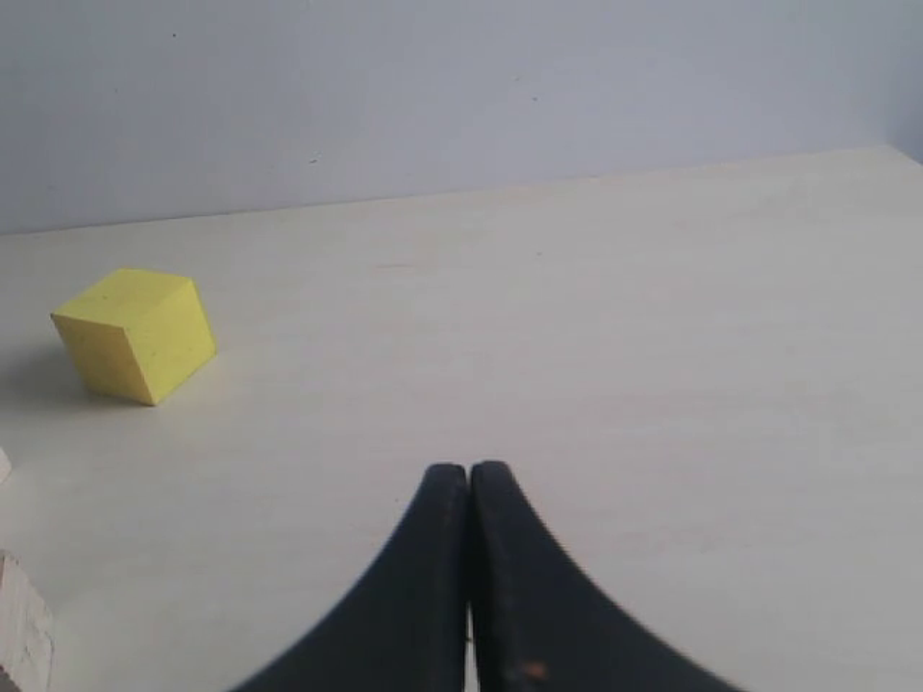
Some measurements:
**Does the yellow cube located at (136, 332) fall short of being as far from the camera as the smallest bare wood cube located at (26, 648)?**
no

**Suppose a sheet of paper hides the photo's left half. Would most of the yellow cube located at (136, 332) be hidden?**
yes

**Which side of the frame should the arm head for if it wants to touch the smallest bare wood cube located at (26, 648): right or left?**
left

